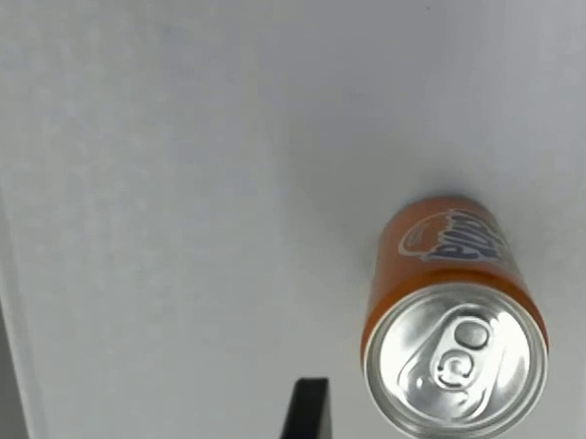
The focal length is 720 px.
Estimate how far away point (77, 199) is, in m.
0.301
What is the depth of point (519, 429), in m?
0.338
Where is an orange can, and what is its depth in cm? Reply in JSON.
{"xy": [455, 343], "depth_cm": 20.8}
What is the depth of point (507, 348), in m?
0.209
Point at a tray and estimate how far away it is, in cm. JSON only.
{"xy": [170, 134], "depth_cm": 29.0}
